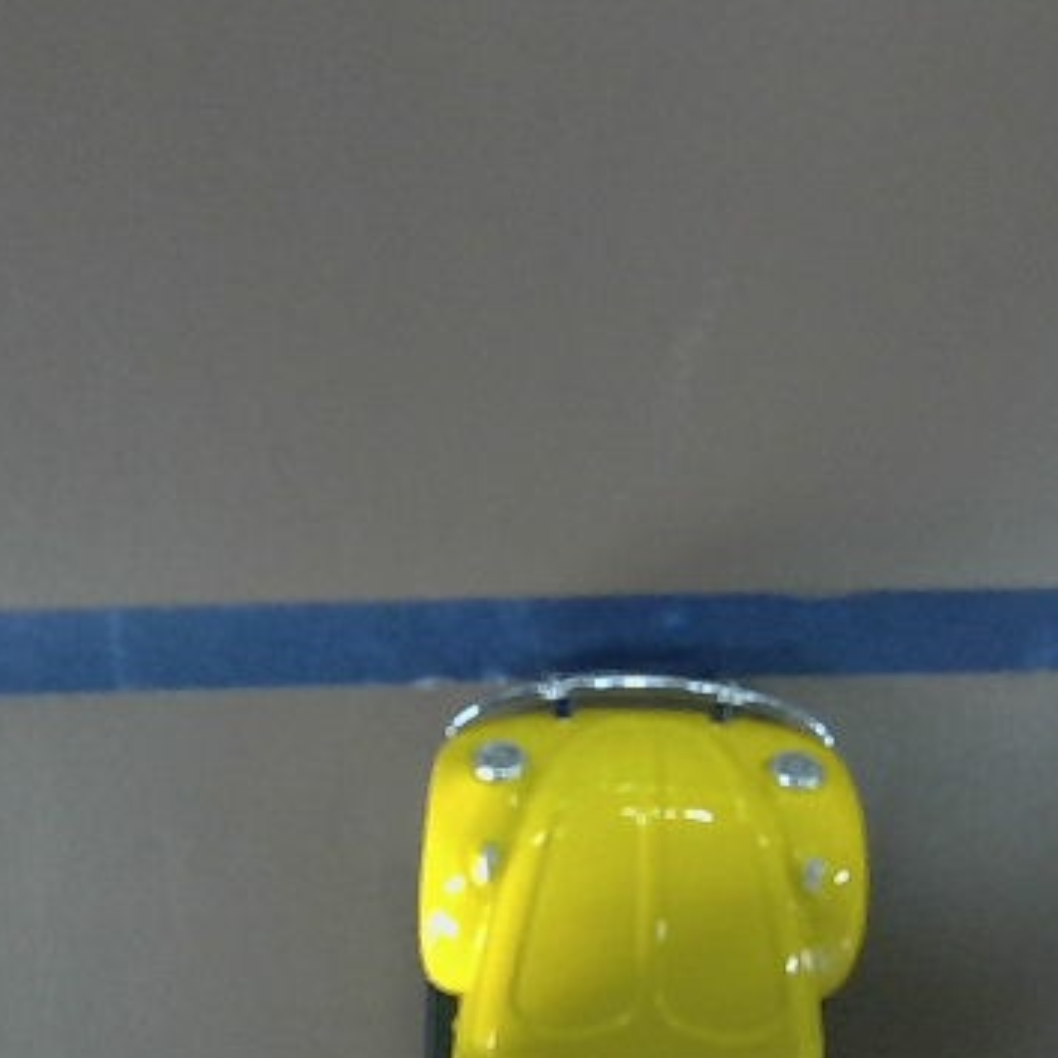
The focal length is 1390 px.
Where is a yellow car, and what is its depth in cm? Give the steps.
Location: (647, 877)
Edges: (452, 1041), (820, 1041)
Size in the image = 820 - 452 = 368 px
Real size: about 3.5 cm
Depth = focal length * real size / size in the image = 1390 * 3.5 / 368 = 13.2 cm
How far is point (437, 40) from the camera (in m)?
0.15
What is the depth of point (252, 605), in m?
0.16
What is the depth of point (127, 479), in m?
0.16
